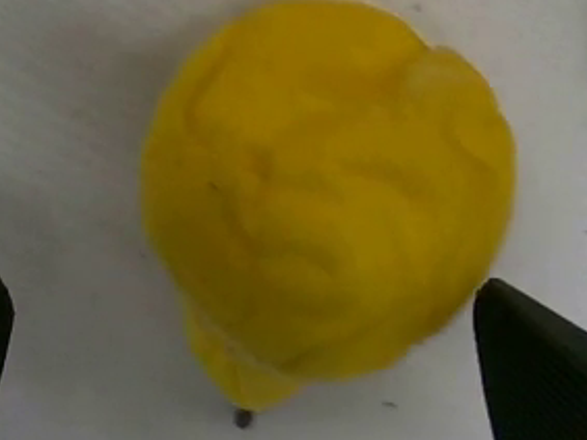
**For the orange-yellow plastic fruit at <326, 177>, is its width over 100 mm?
1) Yes
2) No**
2

**How far is the orange-yellow plastic fruit at <326, 177> from where the picture was taken?
1) 62 mm
2) 44 mm
3) 125 mm
4) 88 mm**
3

